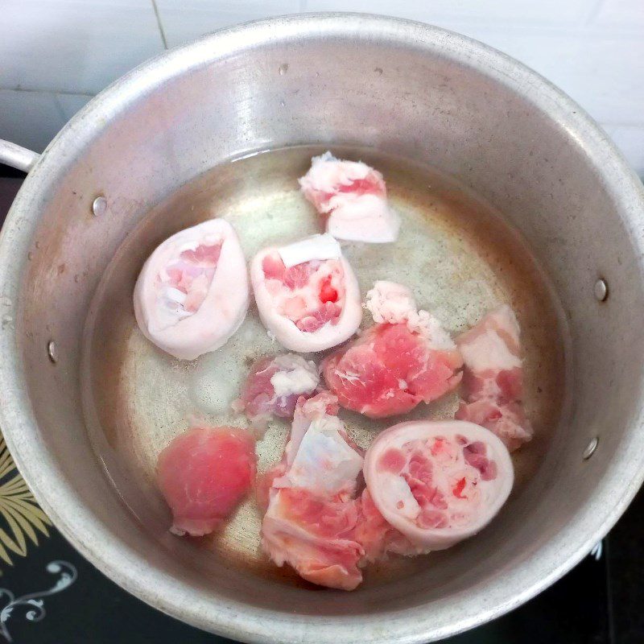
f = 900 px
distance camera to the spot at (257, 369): 46.4 cm
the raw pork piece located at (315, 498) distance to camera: 42.2 cm
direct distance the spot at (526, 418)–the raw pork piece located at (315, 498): 11.5 cm
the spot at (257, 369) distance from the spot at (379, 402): 6.6 cm
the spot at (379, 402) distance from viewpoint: 44.7 cm
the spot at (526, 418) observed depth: 45.0 cm
